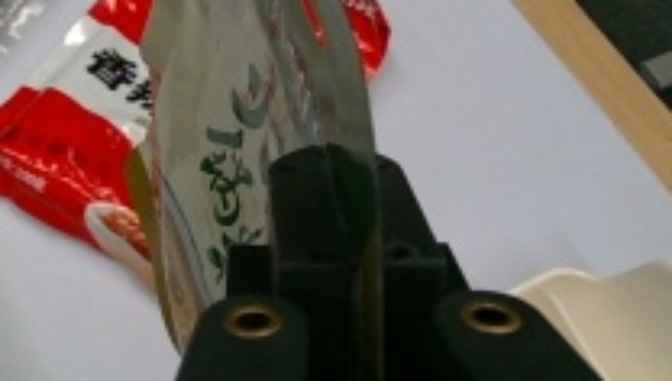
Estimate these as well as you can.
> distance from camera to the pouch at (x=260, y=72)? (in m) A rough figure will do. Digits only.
0.12
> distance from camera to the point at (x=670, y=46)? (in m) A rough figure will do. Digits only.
1.60
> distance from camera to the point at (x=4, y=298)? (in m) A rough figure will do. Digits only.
0.31
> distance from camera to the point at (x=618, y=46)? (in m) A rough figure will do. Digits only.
1.55
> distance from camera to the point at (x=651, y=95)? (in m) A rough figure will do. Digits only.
0.52
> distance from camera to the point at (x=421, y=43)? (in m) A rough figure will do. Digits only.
0.45
